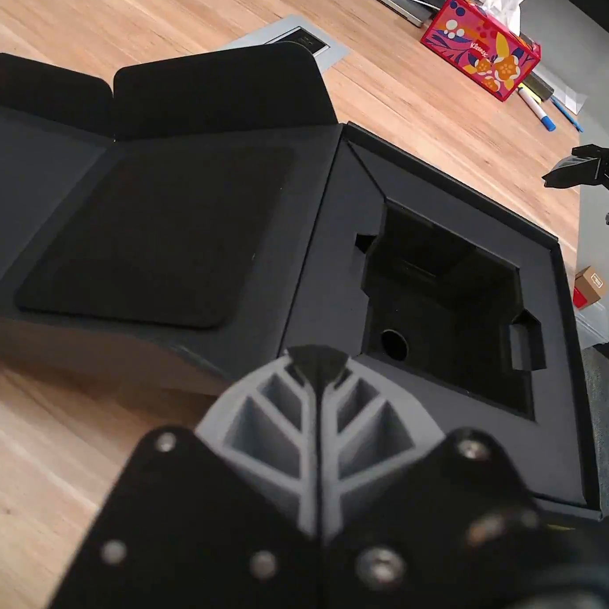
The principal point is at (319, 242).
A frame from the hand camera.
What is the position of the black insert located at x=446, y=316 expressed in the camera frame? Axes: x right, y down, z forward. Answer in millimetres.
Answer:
(110, 64, 367)
